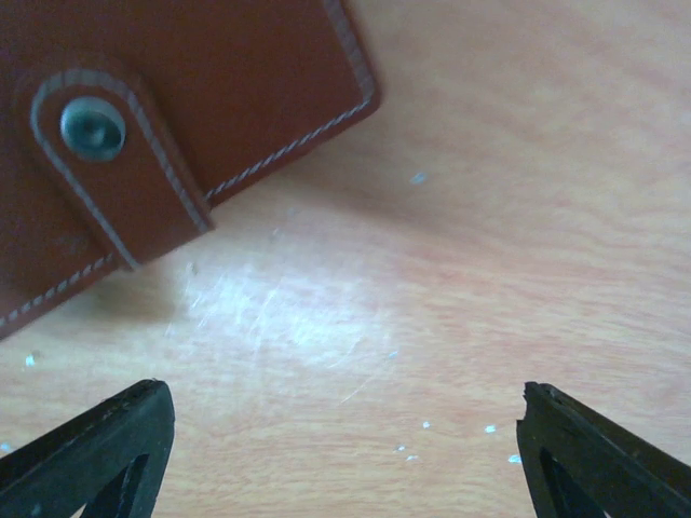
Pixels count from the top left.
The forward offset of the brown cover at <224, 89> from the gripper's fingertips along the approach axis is 1.4 cm.
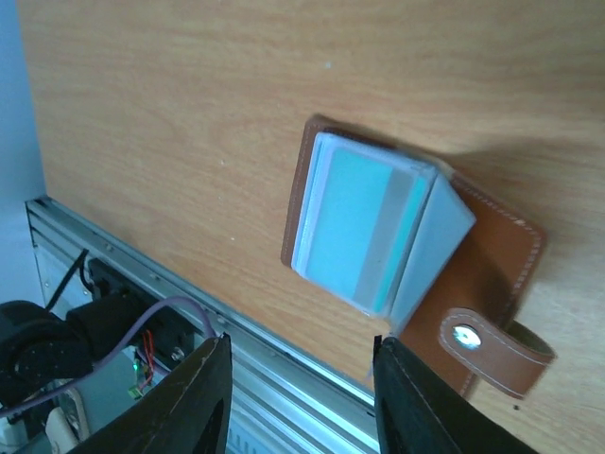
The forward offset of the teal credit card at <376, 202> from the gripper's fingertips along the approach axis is 11.4 cm.
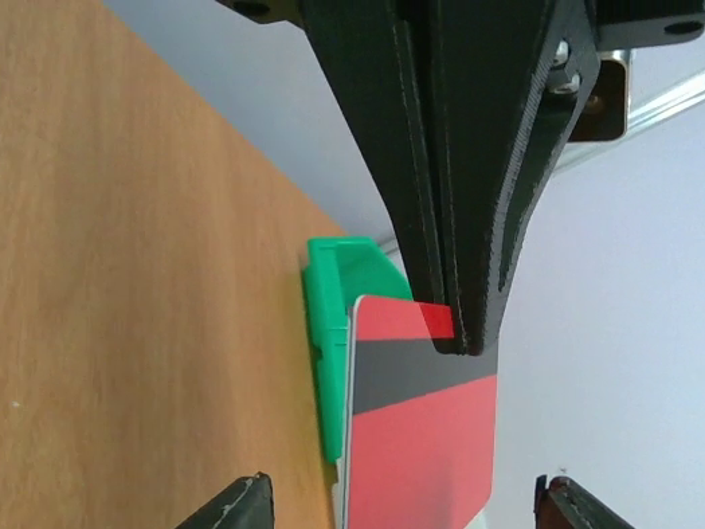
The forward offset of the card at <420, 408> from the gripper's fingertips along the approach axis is 1.1 cm.
